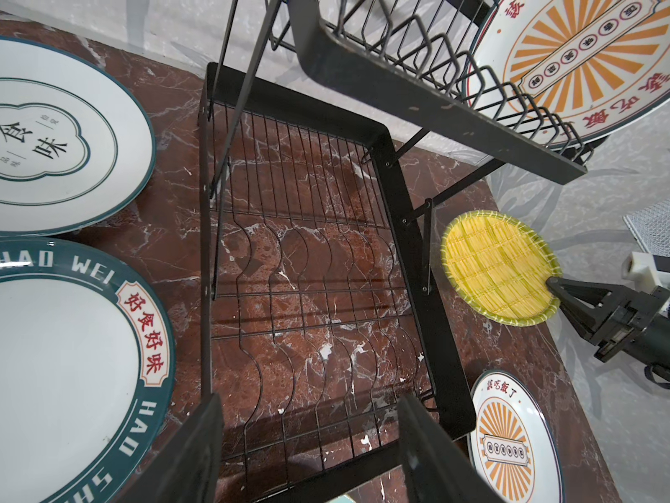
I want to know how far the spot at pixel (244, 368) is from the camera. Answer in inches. It's about 10.9 in away.
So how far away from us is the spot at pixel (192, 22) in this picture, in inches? It's roughly 14.3 in from the lens.
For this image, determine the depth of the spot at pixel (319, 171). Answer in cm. Around 44.2 cm.
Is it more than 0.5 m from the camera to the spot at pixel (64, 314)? No.
